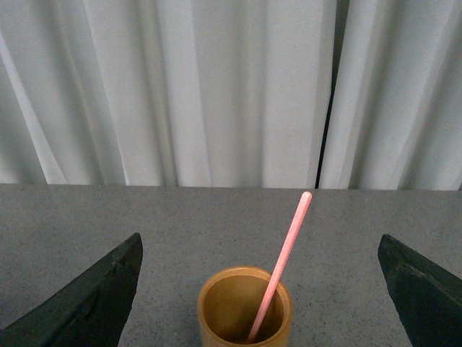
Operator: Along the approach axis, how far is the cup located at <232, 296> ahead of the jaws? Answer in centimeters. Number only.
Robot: 11.7
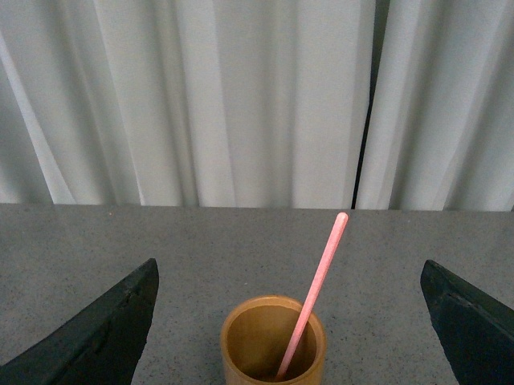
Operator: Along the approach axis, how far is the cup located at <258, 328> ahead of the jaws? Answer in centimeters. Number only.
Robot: 11.7
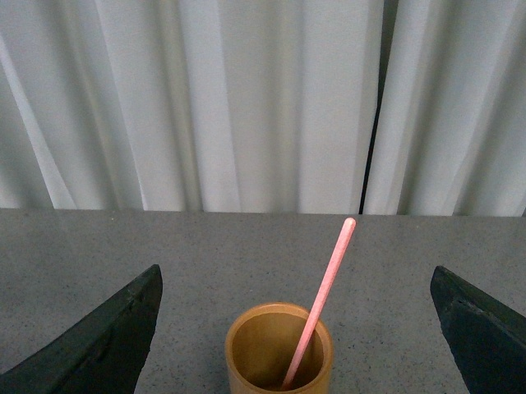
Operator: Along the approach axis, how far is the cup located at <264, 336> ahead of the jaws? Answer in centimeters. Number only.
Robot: 11.7
